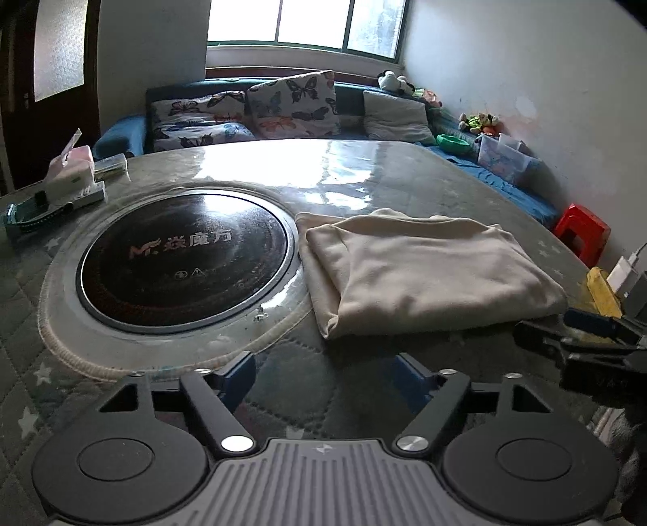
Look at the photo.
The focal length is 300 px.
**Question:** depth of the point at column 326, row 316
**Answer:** 22.1 cm.

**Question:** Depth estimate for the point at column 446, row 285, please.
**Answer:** 24.5 cm, roughly.

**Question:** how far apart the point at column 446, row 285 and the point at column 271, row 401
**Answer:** Just about 17.0 cm.

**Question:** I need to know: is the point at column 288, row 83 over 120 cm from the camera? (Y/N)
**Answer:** Y.

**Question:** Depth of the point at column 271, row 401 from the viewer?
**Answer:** That's 17.5 cm.

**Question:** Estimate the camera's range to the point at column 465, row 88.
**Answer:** It's 203.3 cm away.

